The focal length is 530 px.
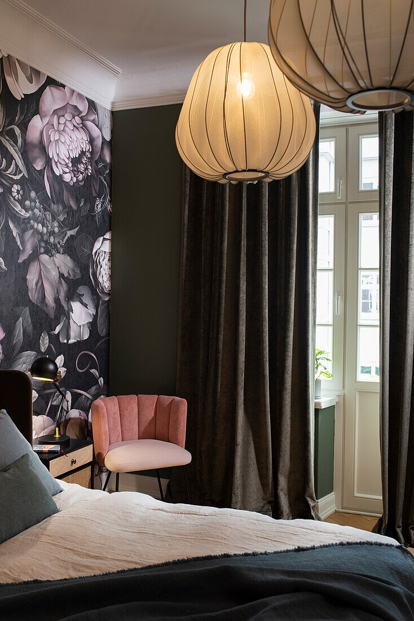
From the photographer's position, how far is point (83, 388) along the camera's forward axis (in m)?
3.68

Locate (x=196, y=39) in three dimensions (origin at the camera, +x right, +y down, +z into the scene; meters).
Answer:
(-0.07, -1.71, 3.36)

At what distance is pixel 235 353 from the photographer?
3490mm

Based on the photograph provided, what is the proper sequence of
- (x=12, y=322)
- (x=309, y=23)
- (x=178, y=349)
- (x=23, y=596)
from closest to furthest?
1. (x=309, y=23)
2. (x=23, y=596)
3. (x=12, y=322)
4. (x=178, y=349)

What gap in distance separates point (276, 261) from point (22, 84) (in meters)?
1.85

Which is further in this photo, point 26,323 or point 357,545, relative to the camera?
point 26,323

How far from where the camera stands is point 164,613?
4.57 feet

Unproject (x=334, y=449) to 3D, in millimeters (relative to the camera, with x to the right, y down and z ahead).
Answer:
(869, 942, 3617)

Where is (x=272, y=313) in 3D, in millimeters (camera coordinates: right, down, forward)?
(425, 17, 3469)

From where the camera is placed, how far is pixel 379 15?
95cm

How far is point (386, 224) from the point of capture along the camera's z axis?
312 cm

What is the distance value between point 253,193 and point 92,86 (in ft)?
4.50

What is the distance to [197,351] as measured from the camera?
12.0 feet

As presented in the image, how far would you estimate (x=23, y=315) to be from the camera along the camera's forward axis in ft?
10.3

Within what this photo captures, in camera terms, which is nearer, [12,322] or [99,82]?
[12,322]

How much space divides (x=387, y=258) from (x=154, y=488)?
2227 mm

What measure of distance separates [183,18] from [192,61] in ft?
1.77

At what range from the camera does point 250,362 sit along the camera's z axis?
3480 mm

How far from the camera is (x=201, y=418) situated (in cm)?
355

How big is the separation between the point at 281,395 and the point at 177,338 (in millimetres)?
873

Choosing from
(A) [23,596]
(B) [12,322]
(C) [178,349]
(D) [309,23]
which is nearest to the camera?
(D) [309,23]

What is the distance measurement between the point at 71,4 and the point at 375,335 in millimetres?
2701
